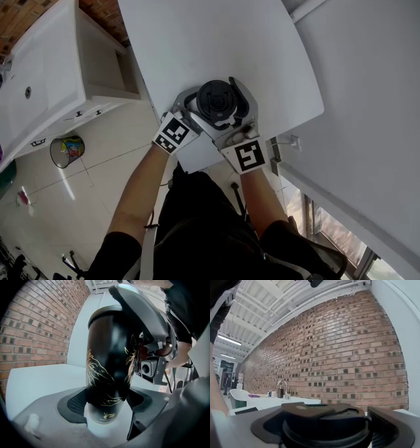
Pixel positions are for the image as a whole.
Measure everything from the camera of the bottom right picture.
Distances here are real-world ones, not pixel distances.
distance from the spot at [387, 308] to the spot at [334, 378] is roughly 98.7 cm
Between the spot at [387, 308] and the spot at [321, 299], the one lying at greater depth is the spot at [321, 299].
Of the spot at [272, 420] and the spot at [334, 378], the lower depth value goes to the spot at [272, 420].
